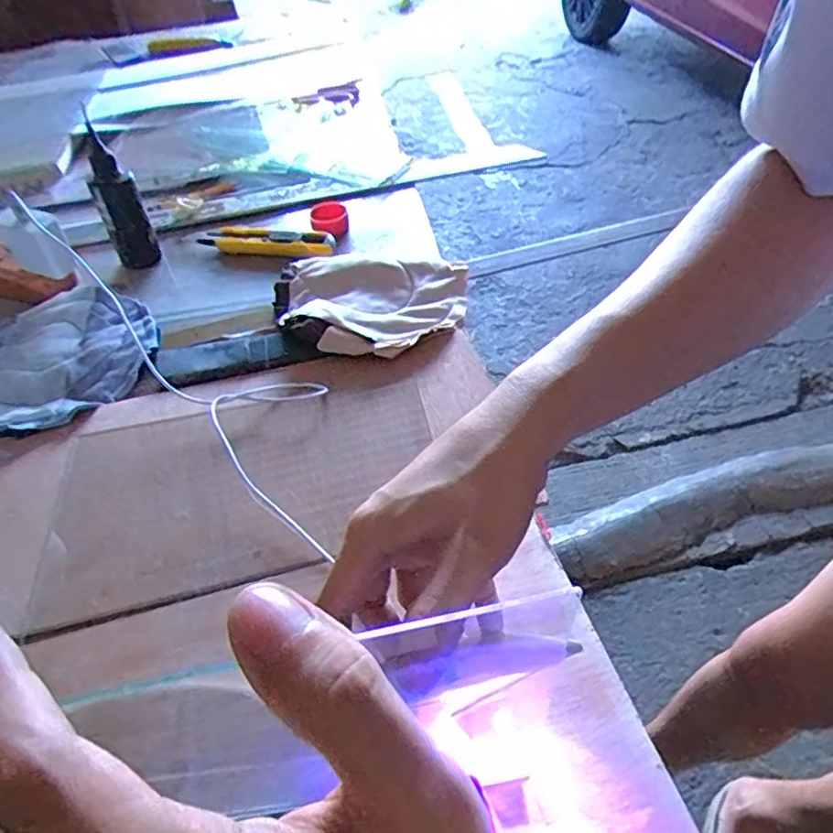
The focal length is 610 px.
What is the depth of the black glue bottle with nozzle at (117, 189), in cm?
57.3
